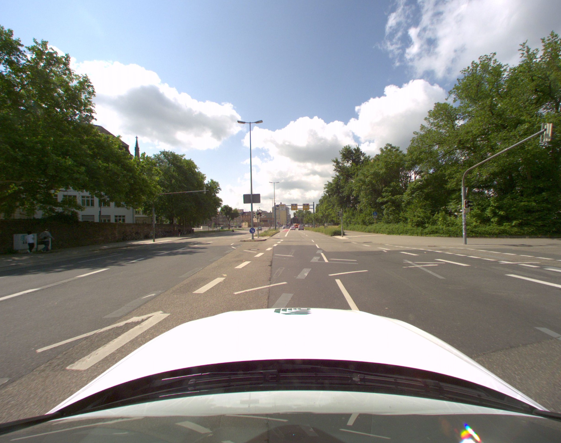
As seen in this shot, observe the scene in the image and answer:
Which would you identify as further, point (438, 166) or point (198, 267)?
point (438, 166)

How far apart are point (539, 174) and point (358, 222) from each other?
23.7 meters

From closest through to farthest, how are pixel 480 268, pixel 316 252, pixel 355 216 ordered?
pixel 480 268 → pixel 316 252 → pixel 355 216

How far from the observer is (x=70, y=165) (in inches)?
579

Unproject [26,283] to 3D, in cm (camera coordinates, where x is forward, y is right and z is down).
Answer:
(723, -785, 190)

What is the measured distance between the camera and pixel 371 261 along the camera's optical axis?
8.77 meters

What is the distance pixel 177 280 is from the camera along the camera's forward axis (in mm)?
6440

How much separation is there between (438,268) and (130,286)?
9045 mm

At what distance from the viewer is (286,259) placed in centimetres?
978

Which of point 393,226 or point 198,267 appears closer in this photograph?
point 198,267

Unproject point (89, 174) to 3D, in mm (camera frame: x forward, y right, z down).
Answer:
(17933, -14739, -3589)

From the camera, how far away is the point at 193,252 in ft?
45.1

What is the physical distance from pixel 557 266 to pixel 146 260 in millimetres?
16131

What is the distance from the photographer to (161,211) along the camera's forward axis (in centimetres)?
4899

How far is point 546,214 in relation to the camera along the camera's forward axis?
56.4 ft

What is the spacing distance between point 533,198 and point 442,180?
8667 mm

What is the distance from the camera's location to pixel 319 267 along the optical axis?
7.76m

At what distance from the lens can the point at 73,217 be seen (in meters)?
20.4

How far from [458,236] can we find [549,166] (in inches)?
314

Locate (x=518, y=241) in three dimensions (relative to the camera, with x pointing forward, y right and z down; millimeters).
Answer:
(15411, 17207, 1427)

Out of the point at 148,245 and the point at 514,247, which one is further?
the point at 148,245

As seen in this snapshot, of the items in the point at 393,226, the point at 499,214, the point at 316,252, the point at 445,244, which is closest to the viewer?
the point at 316,252

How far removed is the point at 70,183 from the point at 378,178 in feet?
106
